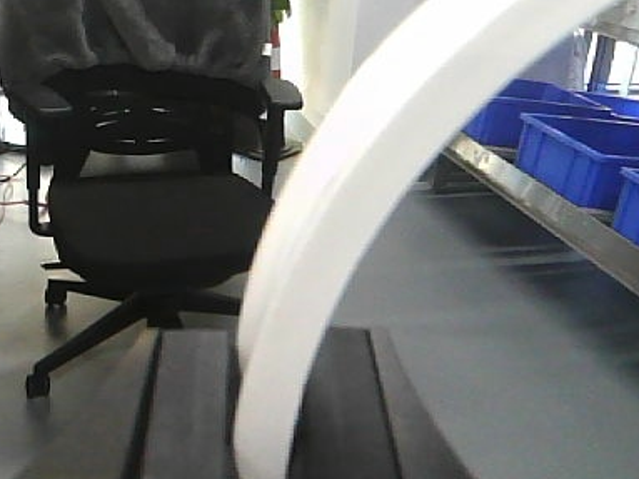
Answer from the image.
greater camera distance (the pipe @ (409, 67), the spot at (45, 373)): spot at (45, 373)
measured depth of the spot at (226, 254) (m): 1.63
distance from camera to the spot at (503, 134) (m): 2.48
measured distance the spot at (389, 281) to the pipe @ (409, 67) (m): 2.34
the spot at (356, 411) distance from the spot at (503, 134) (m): 2.47
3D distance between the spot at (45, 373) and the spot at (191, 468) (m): 1.80
